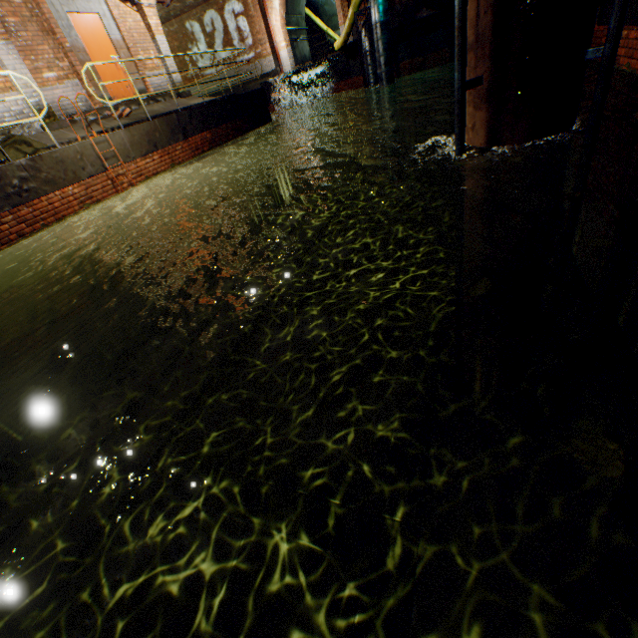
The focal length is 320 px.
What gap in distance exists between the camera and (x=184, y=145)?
9.63 m

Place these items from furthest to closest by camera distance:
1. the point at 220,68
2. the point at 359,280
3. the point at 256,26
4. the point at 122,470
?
the point at 220,68
the point at 256,26
the point at 359,280
the point at 122,470

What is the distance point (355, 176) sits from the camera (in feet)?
57.1

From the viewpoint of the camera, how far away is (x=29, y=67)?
7996 mm

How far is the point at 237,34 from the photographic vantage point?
18141mm

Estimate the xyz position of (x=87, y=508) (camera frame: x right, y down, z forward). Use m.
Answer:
(-4.08, 3.35, 5.62)

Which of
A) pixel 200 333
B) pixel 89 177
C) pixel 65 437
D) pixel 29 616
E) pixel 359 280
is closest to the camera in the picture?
pixel 29 616

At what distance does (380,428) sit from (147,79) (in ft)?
43.0

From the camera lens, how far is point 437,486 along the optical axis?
4504mm

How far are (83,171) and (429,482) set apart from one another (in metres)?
9.17

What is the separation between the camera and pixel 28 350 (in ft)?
20.7

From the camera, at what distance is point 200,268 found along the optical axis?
1034 centimetres

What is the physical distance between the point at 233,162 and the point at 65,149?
578cm

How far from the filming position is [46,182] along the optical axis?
255 inches

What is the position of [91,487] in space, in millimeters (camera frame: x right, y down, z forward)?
(-4215, 3126, 5902)

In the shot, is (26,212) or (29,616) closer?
(29,616)

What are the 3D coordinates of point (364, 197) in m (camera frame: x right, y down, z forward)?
(2.20, -5.87, 15.45)

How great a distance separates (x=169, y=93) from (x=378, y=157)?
10.5 m

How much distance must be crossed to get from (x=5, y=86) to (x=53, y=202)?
150 inches

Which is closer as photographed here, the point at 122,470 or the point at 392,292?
the point at 122,470

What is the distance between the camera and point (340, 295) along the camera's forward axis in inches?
360

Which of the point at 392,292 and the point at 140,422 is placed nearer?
the point at 140,422

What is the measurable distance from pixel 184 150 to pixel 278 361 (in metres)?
7.10
